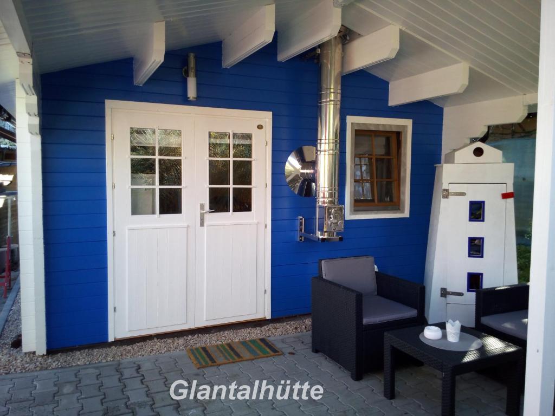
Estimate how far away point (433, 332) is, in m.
2.988
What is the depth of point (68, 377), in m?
3.403
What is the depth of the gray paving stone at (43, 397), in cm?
309.6
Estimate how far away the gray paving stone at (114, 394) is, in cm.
315.4
